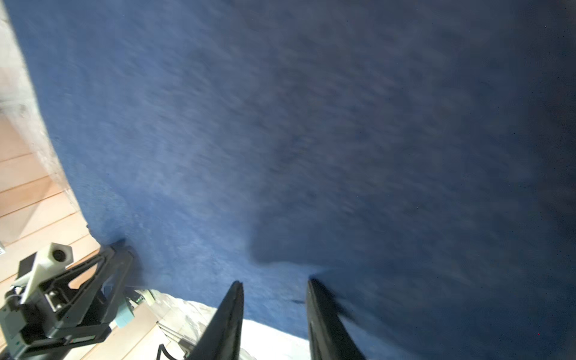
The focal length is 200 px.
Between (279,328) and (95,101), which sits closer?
(95,101)

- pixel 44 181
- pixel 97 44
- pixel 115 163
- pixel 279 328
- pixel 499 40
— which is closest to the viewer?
pixel 499 40

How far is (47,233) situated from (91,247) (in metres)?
0.103

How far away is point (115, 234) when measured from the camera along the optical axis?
8.54 inches

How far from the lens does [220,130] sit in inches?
2.99

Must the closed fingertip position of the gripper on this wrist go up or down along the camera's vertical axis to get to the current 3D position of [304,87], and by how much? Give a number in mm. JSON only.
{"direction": "up", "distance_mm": 75}

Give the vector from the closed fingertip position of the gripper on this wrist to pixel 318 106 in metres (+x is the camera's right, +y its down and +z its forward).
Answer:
(0.012, -0.070, -0.037)

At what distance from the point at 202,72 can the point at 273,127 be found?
0.030m

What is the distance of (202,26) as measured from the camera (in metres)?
0.062

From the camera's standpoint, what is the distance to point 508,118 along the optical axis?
4.4 cm

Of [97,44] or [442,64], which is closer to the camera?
[442,64]

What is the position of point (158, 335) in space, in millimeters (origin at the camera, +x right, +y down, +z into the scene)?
(-363, 456, 623)

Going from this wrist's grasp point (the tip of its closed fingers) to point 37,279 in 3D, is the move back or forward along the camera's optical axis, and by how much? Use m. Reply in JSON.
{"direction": "forward", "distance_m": 0.126}

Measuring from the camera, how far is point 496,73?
0.043 m

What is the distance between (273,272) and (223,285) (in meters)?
0.053

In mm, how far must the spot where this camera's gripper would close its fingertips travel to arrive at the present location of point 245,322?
125

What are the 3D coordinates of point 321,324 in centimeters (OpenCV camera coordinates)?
(1.6, 4.7, 6.9)

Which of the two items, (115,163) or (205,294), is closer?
(115,163)

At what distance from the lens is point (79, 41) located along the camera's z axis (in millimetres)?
79

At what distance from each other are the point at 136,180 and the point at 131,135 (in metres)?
0.029

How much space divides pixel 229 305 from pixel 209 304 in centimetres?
11.7

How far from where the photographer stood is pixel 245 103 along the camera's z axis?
0.067 meters

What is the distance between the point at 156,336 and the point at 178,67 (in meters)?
0.808

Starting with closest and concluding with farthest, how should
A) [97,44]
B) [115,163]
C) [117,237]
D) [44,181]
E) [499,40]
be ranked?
[499,40] → [97,44] → [115,163] → [117,237] → [44,181]

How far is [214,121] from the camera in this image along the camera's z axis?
75mm

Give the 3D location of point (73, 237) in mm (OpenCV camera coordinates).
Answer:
(-574, 160, 570)

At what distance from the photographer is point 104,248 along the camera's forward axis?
244 millimetres
